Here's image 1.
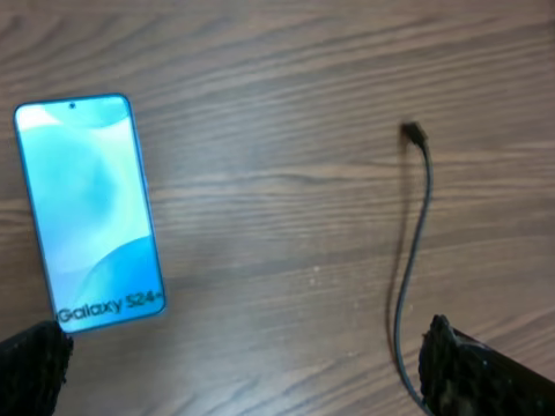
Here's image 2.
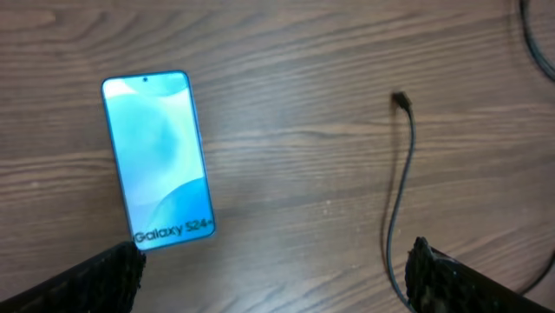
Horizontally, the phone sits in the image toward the left.
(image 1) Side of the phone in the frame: left.
